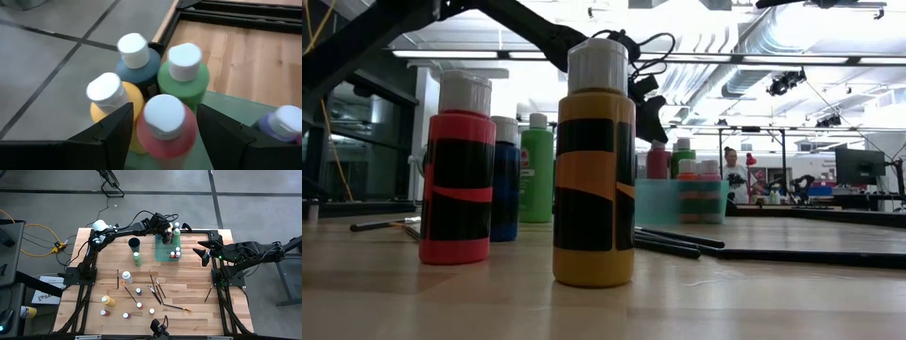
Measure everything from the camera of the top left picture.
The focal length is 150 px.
Range to the red paint bottle at (x=166, y=127), in inches?
3.8 inches
Find the distance between point (x=48, y=132) and point (x=78, y=30). (Unit: inches)
47.5 inches
I need to know: is point (x=154, y=86) over 10 inches from the camera?
Nope
